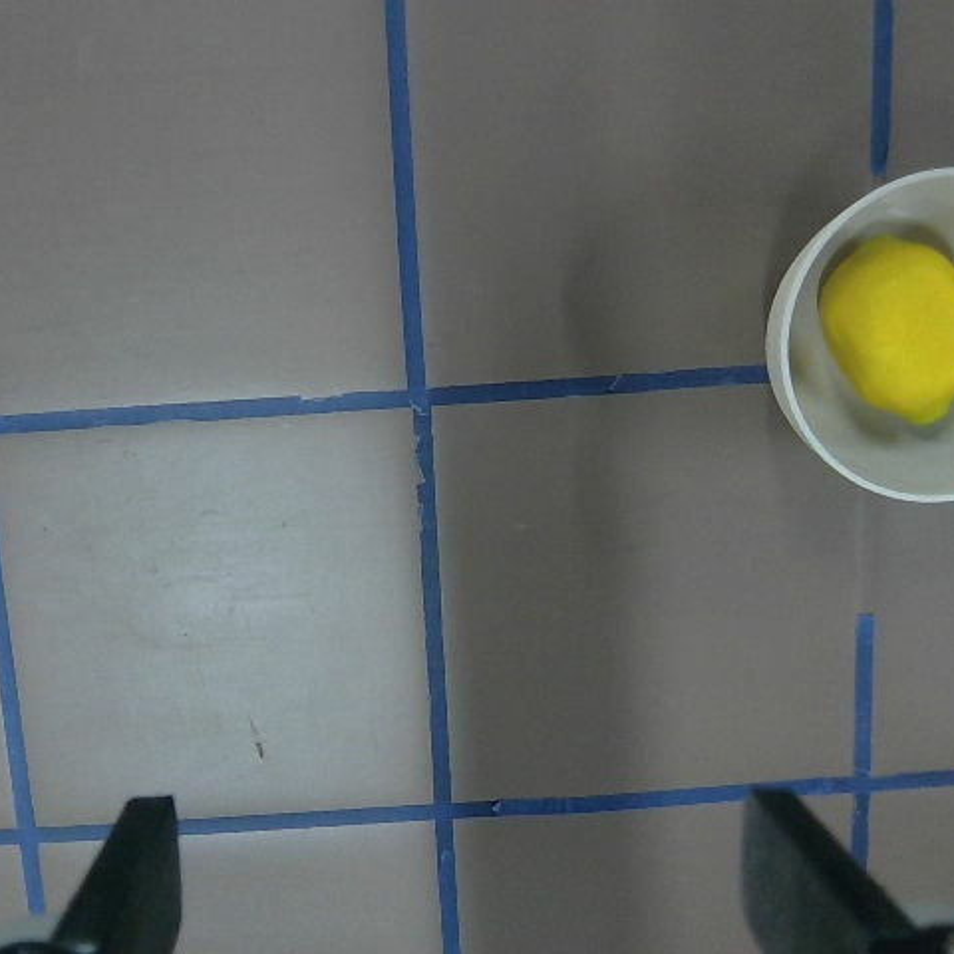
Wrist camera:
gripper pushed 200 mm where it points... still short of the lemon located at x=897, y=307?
yes
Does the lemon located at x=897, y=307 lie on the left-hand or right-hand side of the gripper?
right
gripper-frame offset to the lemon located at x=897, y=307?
227 mm to the right / 108 mm up / 288 mm forward
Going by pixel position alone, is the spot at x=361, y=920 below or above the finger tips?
below
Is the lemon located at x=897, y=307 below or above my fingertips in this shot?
above
